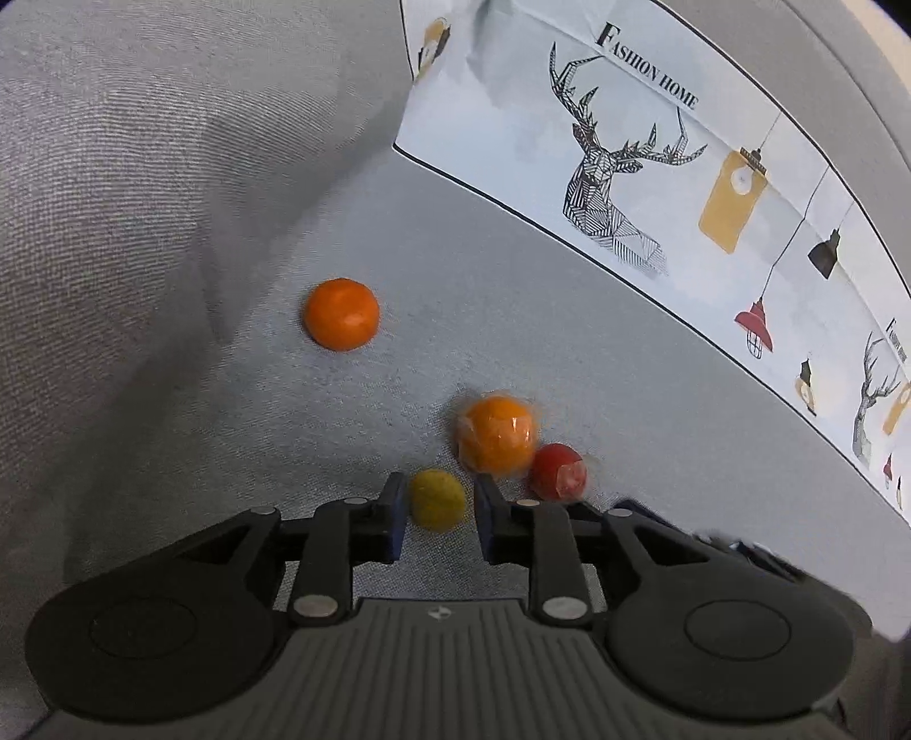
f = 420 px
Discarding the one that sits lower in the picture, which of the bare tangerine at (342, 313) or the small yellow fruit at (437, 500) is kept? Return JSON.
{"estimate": "the bare tangerine"}
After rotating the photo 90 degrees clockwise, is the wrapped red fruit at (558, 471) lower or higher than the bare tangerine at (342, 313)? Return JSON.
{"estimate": "lower"}
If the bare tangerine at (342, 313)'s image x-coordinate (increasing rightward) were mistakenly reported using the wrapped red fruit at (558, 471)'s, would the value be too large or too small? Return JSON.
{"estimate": "too large"}
